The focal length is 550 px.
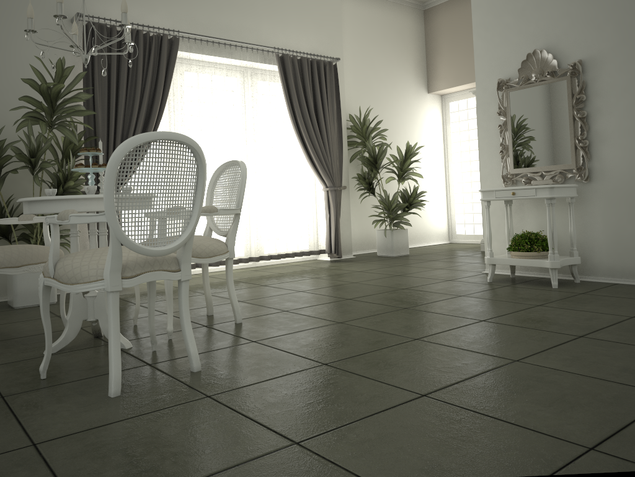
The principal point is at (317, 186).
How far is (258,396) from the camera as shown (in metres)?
2.11

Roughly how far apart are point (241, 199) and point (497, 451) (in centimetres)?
230

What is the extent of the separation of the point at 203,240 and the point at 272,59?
3.88 meters

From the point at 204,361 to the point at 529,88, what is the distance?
374 cm

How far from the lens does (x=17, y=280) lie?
4.45m

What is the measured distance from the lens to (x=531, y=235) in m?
4.59

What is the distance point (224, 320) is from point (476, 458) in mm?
2311

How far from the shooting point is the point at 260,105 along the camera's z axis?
21.8 feet

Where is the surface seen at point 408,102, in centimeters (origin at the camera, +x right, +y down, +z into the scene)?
(147, -136, 881)

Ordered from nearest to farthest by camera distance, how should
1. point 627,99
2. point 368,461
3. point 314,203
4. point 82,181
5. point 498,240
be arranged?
1. point 368,461
2. point 627,99
3. point 82,181
4. point 498,240
5. point 314,203

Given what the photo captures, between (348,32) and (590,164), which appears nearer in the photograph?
(590,164)

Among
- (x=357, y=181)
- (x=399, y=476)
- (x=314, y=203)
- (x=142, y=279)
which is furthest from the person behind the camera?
(x=357, y=181)

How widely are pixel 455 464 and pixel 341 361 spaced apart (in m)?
1.07

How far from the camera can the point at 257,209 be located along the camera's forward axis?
6464 mm

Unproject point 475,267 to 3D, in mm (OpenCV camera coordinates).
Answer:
(1667, 851, 5783)

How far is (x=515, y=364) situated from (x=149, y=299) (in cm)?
181

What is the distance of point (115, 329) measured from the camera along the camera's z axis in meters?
2.23

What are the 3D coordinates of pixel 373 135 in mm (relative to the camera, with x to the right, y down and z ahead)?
(838, -768, 8266)

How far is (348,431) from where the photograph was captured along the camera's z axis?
1746mm

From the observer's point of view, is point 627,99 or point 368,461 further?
point 627,99

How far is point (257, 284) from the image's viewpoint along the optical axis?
5203 mm

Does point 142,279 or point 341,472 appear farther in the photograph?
point 142,279

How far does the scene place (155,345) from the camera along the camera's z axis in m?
2.88
